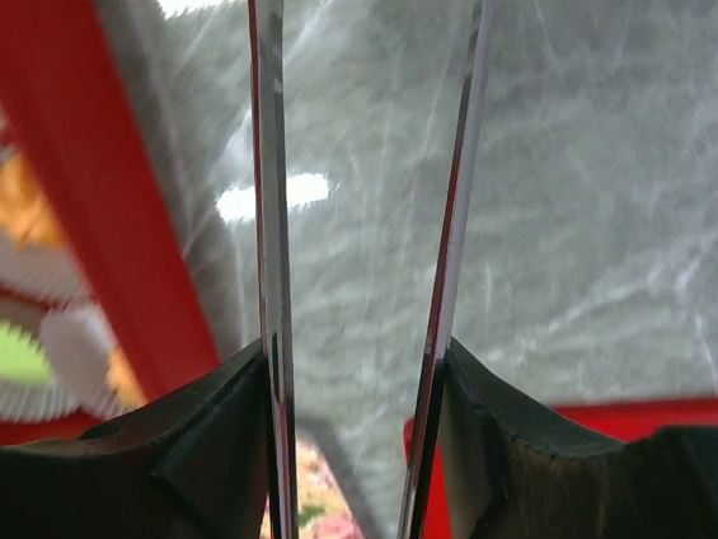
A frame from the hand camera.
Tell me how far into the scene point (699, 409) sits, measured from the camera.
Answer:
282 mm
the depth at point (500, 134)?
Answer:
202 mm
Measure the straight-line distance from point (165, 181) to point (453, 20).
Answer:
135 mm
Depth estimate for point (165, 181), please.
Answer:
221 mm
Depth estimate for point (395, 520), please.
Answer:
364 mm
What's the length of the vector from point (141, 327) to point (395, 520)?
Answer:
257 mm
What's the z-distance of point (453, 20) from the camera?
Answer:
180 mm
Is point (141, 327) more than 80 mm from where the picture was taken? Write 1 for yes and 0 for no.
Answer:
1
